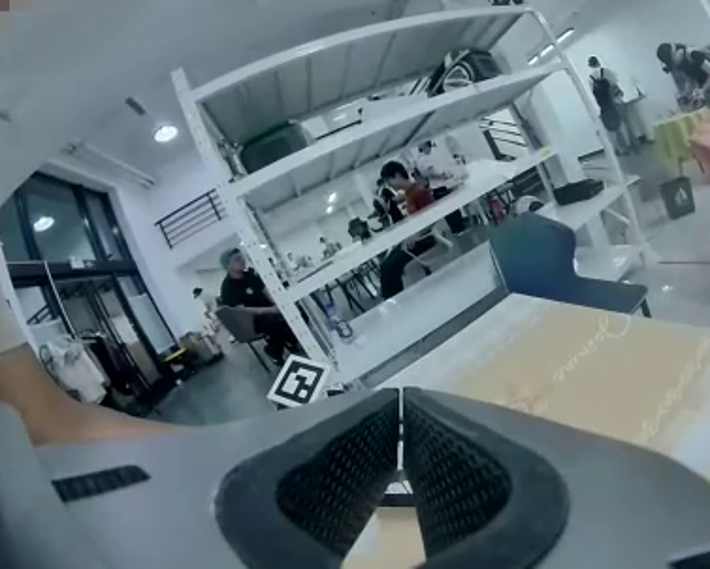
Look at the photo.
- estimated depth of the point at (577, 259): 1.70 metres
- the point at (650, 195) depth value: 1.98 metres
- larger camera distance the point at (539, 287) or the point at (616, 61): the point at (616, 61)
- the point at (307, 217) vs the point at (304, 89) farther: the point at (307, 217)
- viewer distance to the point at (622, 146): 3.04 metres
